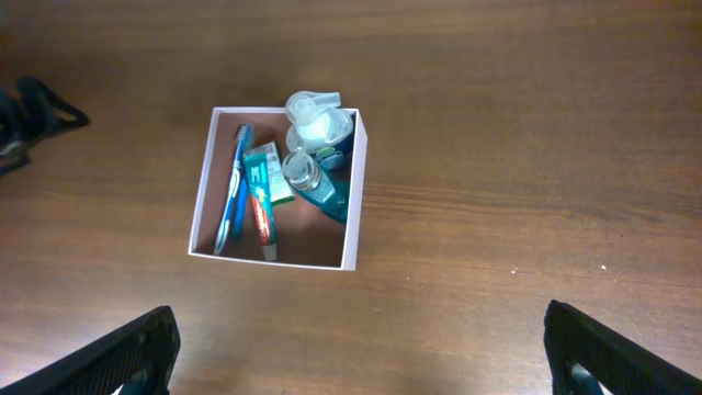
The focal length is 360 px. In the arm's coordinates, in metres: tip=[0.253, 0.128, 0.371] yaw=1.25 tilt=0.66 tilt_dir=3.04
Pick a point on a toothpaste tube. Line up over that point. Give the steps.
Toothpaste tube: pixel (255, 160)
Going straight down, the gripper lands at: (398, 286)
Error right in the image ≈ -0.185 m
Error up in the image ≈ 0.161 m
Image right, in the arm's axes = (cos(yaw), sin(yaw)) = (cos(1.25), sin(1.25)) = (0.315, 0.949)
Image up, in the arm's axes = (-sin(yaw), cos(yaw)) = (-0.949, 0.315)
Move = error right × image right + error up × image up = -0.185 × (0.315, 0.949) + 0.161 × (-0.949, 0.315) = (-0.211, -0.125) m
Target = tip + move = (0.253, 0.128) + (-0.211, -0.125) = (0.042, 0.003) m
Distance to move = √((-0.211)² + (-0.125)²) = 0.245 m
Lined up to begin with (within 0.02 m)? 0.245 ≥ 0.02, so no
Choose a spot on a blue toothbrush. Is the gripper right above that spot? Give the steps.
Blue toothbrush: pixel (245, 133)
Going straight down, the gripper lands at: (398, 286)
Error right in the image ≈ -0.209 m
Error up in the image ≈ 0.207 m
Image right, in the arm's axes = (cos(yaw), sin(yaw)) = (cos(1.25), sin(1.25)) = (0.315, 0.949)
Image up, in the arm's axes = (-sin(yaw), cos(yaw)) = (-0.949, 0.315)
Move = error right × image right + error up × image up = -0.209 × (0.315, 0.949) + 0.207 × (-0.949, 0.315) = (-0.262, -0.133) m
Target = tip + move = (0.253, 0.128) + (-0.262, -0.133) = (-0.009, -0.005) m
Distance to move = √((-0.262)² + (-0.133)²) = 0.294 m
Lined up (within 0.02 m)? 0.294 ≥ 0.02, so no
